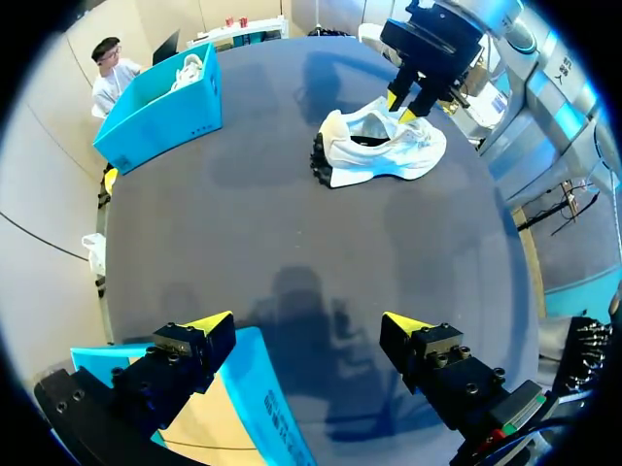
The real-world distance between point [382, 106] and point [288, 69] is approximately 420 mm.
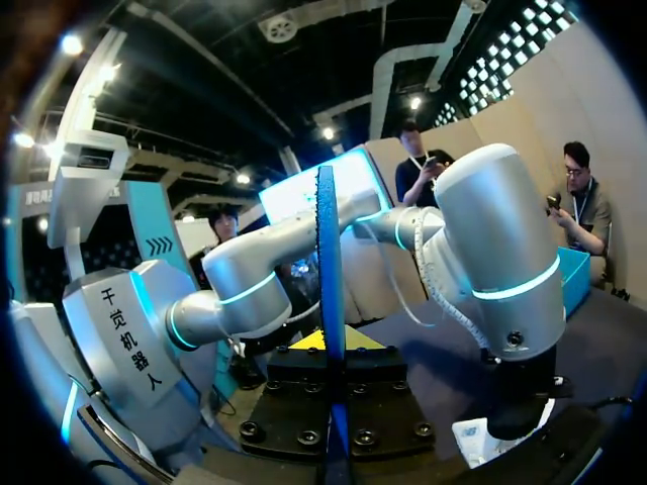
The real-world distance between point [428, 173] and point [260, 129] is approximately 4356 mm.
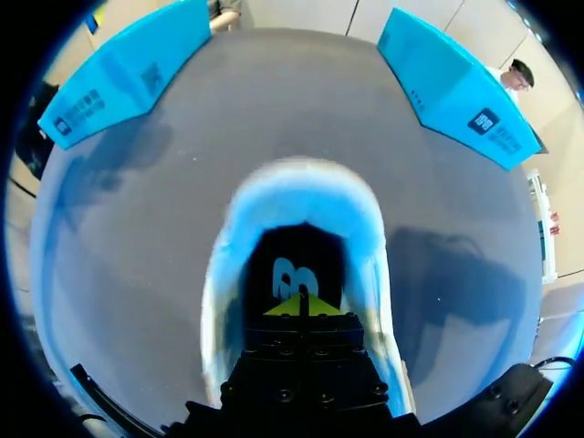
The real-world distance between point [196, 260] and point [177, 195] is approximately 67 mm.
